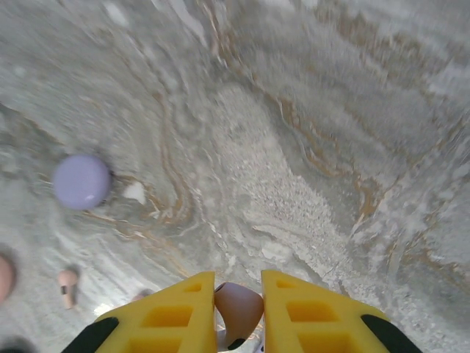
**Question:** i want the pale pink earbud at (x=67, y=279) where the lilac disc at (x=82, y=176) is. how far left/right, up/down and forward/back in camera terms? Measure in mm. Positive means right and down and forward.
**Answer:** 14, -88, -2

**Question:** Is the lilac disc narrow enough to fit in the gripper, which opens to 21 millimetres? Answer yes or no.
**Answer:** No.

